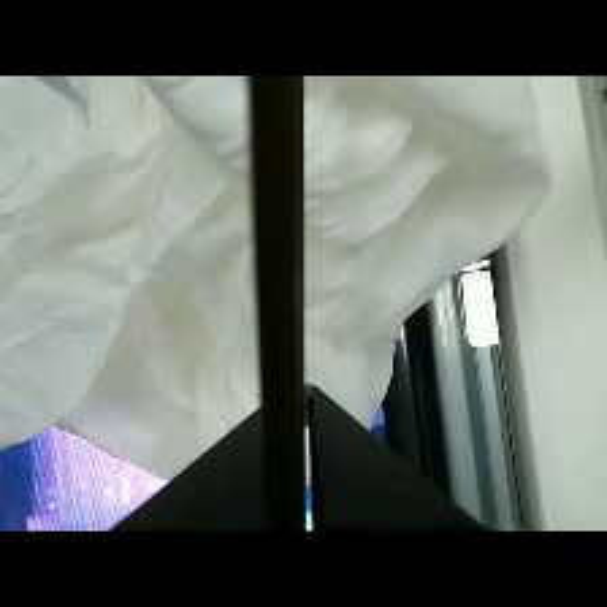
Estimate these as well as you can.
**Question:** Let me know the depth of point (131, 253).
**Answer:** 290 mm

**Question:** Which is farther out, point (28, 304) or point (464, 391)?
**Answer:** Point (464, 391)

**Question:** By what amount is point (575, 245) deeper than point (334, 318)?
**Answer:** 66 mm

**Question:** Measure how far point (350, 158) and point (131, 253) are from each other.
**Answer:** 108 mm

